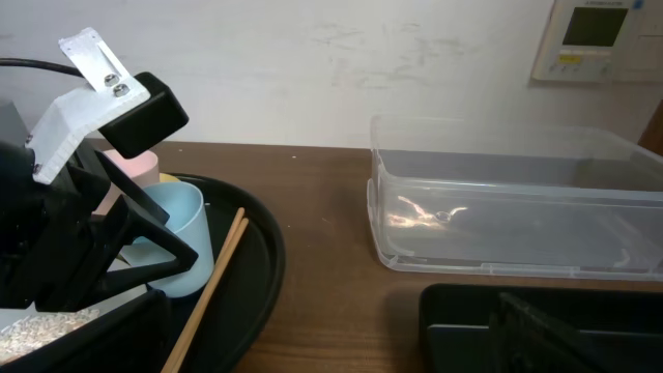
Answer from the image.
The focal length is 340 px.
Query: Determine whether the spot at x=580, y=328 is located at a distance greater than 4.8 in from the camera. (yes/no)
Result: Yes
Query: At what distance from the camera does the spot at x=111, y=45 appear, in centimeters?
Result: The depth is 54.2 cm.
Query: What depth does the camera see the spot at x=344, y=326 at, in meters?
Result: Looks like 0.285 m.
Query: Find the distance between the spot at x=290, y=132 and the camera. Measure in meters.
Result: 0.609 m, roughly.
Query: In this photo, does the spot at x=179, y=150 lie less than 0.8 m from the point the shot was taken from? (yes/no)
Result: Yes
